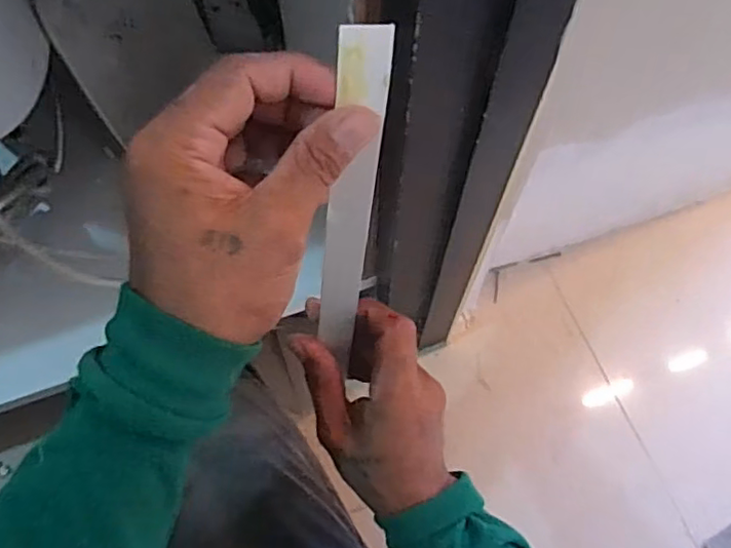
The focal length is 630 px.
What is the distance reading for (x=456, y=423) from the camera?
83.6 centimetres

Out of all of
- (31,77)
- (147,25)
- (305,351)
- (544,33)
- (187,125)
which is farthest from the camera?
(147,25)

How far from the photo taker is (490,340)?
0.874m

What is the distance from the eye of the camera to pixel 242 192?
0.848 feet

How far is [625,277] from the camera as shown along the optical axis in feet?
3.058

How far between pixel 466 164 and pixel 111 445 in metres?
0.295

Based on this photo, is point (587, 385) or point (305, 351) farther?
point (587, 385)

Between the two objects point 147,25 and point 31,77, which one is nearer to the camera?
point 31,77

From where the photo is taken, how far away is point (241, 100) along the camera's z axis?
25.3 centimetres

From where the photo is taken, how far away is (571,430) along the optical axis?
2.732 ft

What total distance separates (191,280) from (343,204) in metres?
0.100

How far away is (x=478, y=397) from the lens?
845 millimetres

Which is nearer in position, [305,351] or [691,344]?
[305,351]

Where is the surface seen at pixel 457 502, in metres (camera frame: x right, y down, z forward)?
(0.059, 0.147, 0.407)

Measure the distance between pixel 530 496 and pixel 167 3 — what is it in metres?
0.737

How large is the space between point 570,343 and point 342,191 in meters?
0.643

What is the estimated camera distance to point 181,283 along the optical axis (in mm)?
249

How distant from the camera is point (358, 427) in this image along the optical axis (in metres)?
0.389

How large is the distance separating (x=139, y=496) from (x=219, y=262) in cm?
10.4

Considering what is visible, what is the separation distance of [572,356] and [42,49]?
28.24 inches

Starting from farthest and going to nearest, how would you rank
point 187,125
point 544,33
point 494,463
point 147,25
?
1. point 494,463
2. point 147,25
3. point 544,33
4. point 187,125

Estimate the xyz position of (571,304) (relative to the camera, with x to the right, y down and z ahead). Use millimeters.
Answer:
(297, 44, 912)

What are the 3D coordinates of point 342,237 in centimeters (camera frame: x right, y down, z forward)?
(-1.2, -2.0, 33.9)
